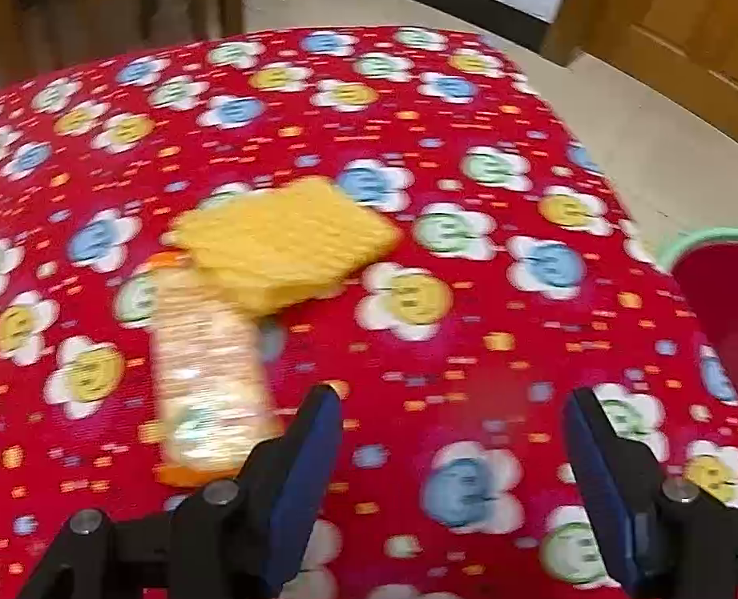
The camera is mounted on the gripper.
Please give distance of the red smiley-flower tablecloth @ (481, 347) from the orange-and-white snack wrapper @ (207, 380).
4.3 inches

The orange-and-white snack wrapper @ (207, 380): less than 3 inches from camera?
no

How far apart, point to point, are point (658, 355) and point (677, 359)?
0.5 inches

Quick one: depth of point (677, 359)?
7.8 inches

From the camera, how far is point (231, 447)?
6.1 inches

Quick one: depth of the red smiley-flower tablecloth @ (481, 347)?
7.9 inches

